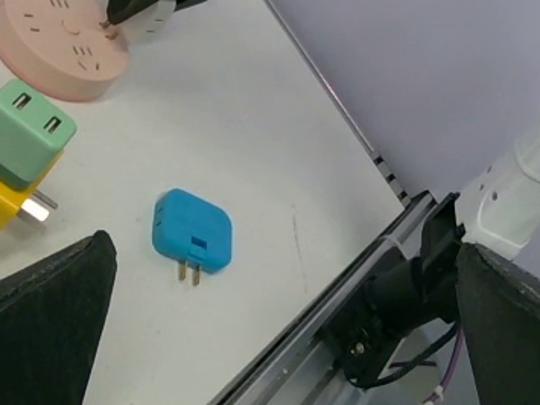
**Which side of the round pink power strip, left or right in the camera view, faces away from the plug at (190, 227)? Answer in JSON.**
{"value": "left"}

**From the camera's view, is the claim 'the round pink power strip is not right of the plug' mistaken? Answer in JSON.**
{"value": "no"}

